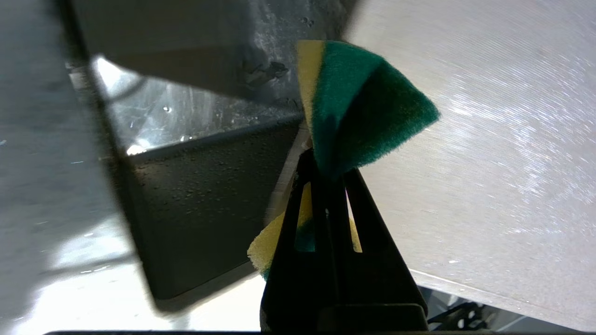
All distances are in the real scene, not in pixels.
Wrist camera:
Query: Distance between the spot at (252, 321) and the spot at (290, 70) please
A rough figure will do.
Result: 32 centimetres.
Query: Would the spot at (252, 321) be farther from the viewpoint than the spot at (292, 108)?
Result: No.
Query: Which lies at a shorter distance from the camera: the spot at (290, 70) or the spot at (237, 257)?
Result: The spot at (237, 257).
